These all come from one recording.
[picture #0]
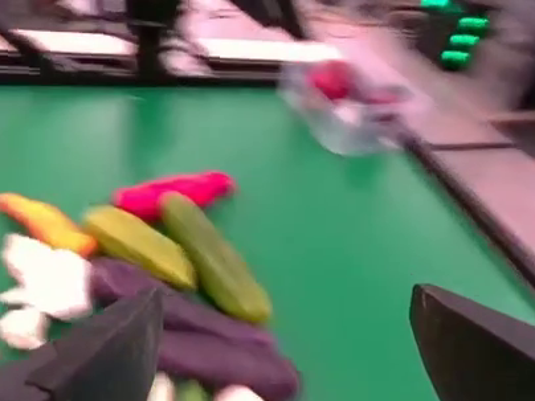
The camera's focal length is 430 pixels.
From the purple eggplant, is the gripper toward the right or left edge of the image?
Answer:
Right.
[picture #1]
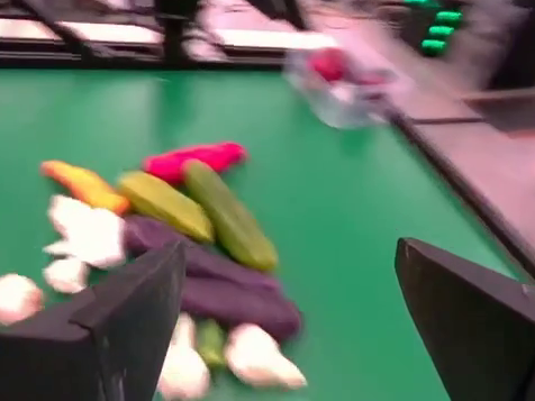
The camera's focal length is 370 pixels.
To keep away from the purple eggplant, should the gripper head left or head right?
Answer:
Right.
